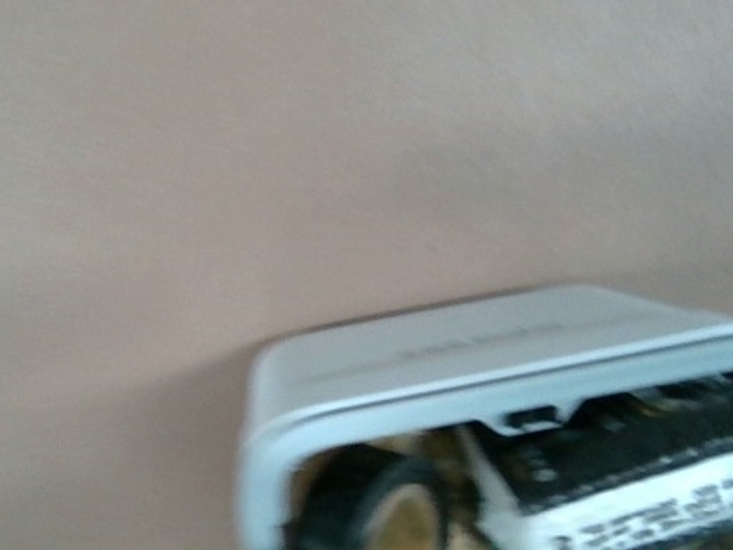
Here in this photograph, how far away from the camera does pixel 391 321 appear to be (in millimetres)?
281

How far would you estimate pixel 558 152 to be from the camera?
29.3cm

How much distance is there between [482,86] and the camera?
0.285 meters

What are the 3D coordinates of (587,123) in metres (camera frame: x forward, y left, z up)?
(0.293, -0.085, 0.058)

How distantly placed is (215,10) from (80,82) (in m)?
0.056

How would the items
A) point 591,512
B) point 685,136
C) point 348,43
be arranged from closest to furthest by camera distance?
point 591,512, point 348,43, point 685,136

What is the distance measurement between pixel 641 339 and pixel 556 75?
0.466 feet

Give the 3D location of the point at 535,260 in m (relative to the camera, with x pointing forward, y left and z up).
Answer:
(0.297, -0.067, 0.005)

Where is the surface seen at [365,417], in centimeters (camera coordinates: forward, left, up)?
(16.8, 0.0, -3.4)

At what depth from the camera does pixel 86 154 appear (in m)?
0.265

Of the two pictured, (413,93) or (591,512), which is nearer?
(591,512)

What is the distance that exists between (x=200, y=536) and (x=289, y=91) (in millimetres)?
184

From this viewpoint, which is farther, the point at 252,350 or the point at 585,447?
the point at 252,350

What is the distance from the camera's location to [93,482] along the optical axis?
0.281 metres

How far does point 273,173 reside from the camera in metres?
0.277

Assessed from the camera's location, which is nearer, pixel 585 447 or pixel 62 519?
pixel 585 447

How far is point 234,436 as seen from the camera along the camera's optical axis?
0.287 metres

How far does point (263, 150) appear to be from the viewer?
275 mm

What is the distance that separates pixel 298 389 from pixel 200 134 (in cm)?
12.1

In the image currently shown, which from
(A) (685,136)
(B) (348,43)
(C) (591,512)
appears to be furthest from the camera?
(A) (685,136)

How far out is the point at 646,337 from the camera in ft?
0.598

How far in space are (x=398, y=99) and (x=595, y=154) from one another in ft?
0.265

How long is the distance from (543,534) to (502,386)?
35 millimetres
